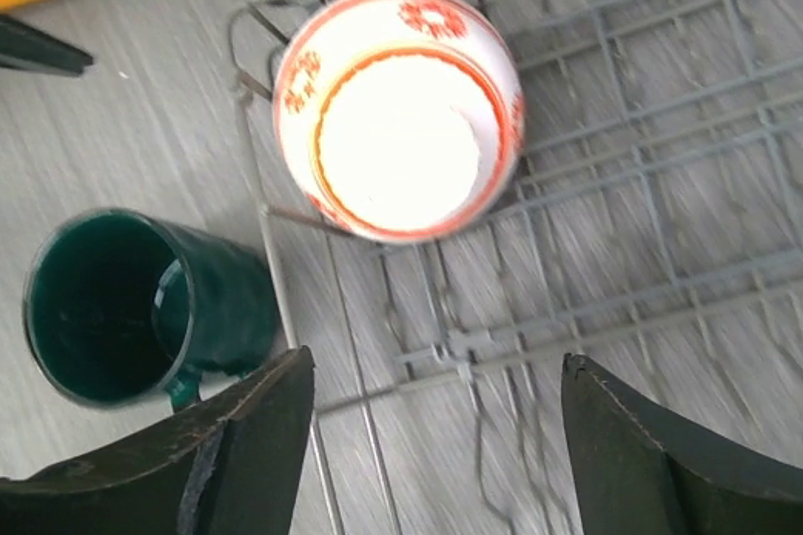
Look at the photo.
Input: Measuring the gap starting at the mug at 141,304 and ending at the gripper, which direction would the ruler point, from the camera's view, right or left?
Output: right
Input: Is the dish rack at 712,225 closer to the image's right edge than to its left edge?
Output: yes
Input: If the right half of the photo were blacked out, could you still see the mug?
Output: yes
